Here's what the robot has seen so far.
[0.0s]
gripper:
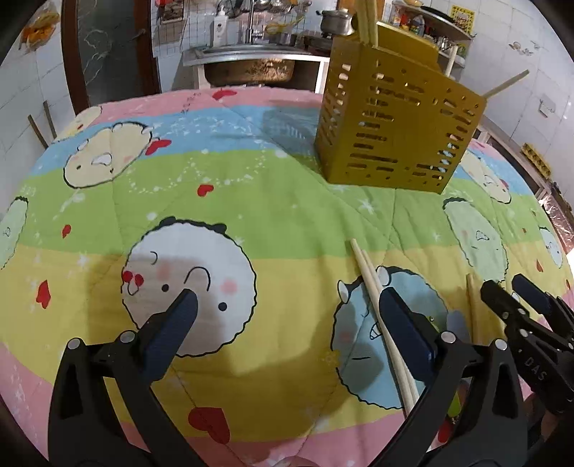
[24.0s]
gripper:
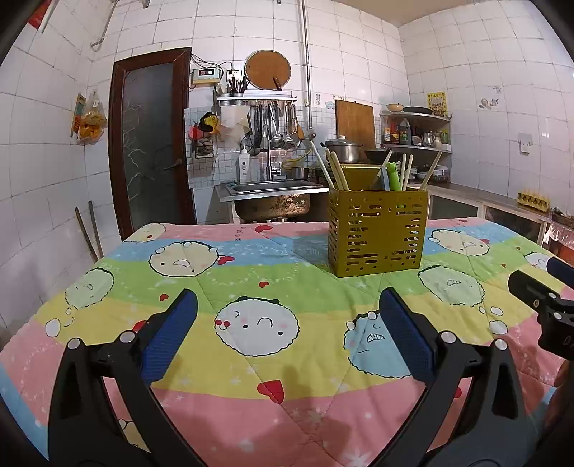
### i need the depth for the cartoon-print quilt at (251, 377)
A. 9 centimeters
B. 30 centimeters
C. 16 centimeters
C. 16 centimeters

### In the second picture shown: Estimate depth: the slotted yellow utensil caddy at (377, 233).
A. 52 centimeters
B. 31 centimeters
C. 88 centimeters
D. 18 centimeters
B. 31 centimeters

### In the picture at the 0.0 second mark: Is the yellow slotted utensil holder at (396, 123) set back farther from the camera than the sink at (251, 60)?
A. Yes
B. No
B. No

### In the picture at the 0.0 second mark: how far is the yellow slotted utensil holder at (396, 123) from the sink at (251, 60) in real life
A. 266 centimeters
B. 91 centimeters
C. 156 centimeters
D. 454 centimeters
B. 91 centimeters

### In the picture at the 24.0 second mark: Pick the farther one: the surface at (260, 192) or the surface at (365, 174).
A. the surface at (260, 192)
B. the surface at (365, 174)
A. the surface at (260, 192)

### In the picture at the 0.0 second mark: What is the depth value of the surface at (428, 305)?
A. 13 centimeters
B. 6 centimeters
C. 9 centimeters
A. 13 centimeters

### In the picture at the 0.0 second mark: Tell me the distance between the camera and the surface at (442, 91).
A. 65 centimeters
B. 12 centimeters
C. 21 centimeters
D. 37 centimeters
B. 12 centimeters

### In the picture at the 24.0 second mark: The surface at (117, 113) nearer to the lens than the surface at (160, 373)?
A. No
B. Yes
A. No

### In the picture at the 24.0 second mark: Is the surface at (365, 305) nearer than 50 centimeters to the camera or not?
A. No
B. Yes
B. Yes

